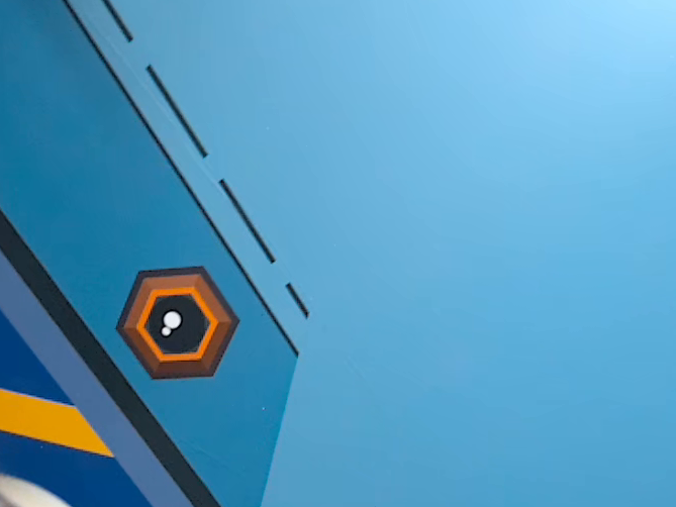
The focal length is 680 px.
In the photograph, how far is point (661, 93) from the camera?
10.19 inches

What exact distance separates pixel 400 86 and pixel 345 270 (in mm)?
62

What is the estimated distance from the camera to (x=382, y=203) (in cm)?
25.9

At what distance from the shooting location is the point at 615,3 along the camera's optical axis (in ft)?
0.82

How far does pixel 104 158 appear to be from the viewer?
24.4 cm

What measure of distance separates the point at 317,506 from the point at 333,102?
0.508 ft

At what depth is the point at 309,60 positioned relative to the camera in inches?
9.63

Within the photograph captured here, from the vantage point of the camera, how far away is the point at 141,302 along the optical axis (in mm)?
259

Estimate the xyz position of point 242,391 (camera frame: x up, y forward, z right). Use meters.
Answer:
(-0.052, 0.271, -0.040)

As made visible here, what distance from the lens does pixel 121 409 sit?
26.9 cm

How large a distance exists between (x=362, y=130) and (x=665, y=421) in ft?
0.52

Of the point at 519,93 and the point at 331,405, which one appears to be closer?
the point at 519,93

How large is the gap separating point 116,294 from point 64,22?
0.09 meters

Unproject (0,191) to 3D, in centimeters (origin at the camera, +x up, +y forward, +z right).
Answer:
(2.3, 24.3, -12.8)

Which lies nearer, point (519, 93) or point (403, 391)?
point (519, 93)

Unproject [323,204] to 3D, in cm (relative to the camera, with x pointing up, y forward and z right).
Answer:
(1.6, 25.7, -0.7)

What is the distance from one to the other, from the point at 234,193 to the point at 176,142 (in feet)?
0.09

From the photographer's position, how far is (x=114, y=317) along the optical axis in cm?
25.9

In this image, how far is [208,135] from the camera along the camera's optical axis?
0.809 feet

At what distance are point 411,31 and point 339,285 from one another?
84mm

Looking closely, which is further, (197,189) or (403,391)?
(403,391)
